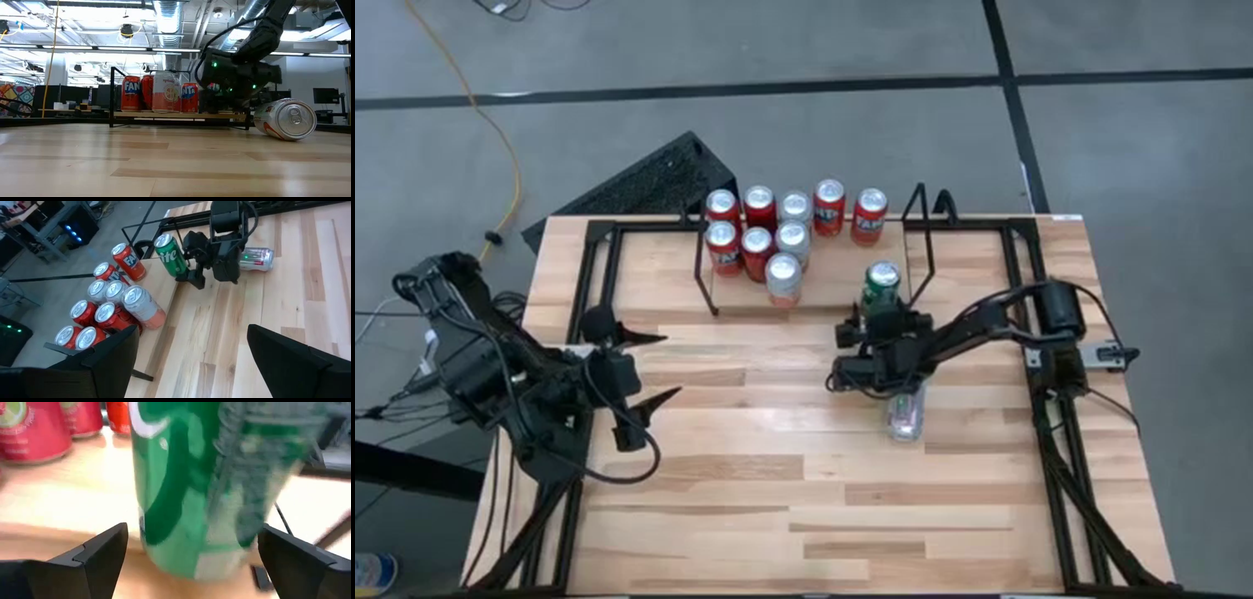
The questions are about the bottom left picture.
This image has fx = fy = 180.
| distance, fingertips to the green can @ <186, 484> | 5cm. |
